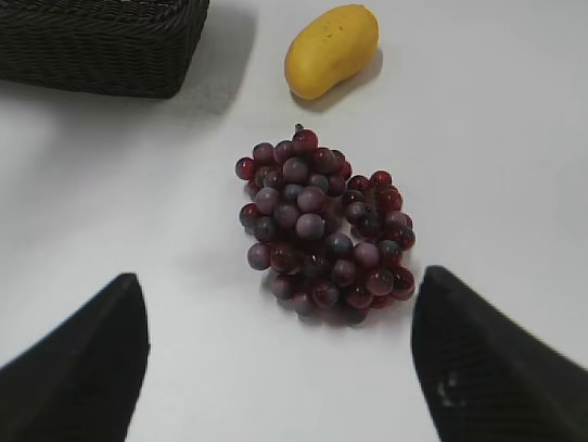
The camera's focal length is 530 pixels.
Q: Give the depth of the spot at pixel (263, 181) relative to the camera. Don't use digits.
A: forty centimetres
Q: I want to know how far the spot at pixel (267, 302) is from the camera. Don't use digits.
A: thirty-nine centimetres
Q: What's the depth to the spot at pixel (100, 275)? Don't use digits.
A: forty-one centimetres
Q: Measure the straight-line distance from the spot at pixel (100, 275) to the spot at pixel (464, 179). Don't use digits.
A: thirty centimetres
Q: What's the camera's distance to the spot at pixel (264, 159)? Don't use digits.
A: forty-two centimetres
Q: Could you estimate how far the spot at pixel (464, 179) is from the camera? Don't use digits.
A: forty-four centimetres
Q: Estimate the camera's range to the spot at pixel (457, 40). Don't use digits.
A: fifty-six centimetres
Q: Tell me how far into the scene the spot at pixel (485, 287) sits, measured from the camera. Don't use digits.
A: thirty-eight centimetres
